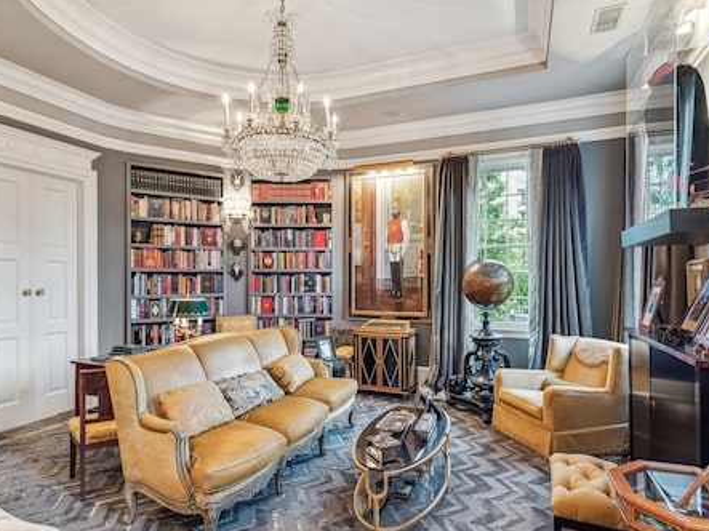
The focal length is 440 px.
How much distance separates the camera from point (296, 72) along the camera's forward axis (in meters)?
4.69

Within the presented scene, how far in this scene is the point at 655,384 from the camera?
2.60 meters

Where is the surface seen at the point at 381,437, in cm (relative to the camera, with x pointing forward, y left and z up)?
(260, -17, -105)

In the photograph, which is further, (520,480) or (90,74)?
(90,74)

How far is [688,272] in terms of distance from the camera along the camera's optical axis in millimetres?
3174

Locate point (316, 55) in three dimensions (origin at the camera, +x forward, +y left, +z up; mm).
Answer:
(4382, 379, 2053)

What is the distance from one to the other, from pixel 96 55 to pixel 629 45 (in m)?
4.55

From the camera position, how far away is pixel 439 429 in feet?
9.45

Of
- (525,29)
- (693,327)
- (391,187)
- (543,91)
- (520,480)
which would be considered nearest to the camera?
(693,327)

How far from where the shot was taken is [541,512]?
104 inches

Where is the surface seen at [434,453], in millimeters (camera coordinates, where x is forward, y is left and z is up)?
(2459, -461, -1089)

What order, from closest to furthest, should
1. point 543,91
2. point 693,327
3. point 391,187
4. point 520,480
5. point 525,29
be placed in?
point 693,327 → point 520,480 → point 525,29 → point 543,91 → point 391,187

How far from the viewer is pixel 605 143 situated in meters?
4.80

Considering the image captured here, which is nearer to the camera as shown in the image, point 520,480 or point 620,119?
point 520,480

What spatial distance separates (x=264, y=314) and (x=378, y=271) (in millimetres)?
1687

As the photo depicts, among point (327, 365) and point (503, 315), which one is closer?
point (327, 365)

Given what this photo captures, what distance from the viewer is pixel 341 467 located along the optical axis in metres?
3.29

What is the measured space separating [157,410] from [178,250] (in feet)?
10.8

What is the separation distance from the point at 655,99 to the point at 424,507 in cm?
297

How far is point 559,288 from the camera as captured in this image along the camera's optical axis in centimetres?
473

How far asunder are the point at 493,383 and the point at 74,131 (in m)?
5.14

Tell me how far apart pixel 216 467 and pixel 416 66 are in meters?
4.07

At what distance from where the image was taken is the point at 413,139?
223 inches
